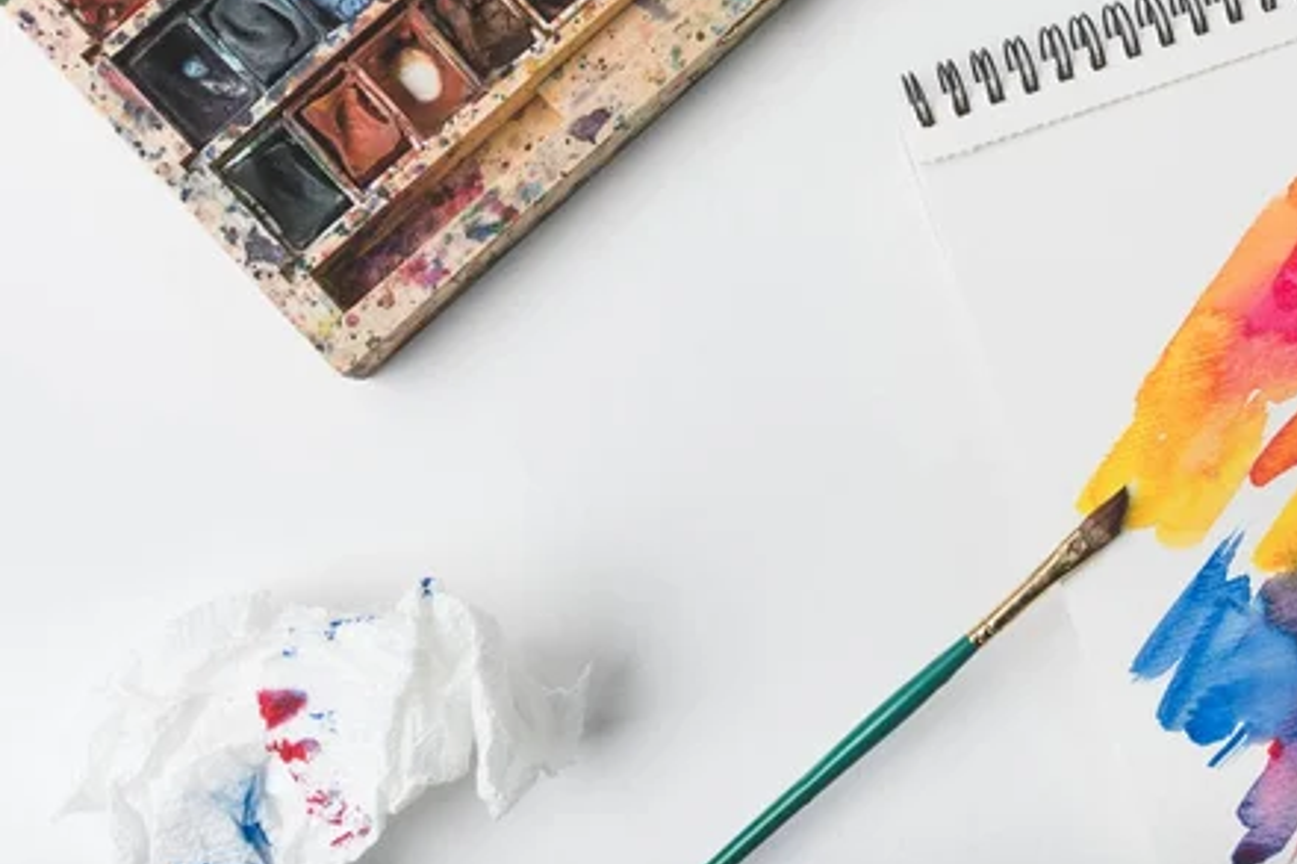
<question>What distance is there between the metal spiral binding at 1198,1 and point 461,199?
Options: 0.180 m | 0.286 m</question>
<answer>0.180 m</answer>
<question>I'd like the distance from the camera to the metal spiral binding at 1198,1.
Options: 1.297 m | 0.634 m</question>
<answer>0.634 m</answer>
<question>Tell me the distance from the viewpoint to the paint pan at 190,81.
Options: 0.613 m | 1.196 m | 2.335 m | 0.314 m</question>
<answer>0.613 m</answer>
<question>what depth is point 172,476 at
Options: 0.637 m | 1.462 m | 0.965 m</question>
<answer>0.637 m</answer>
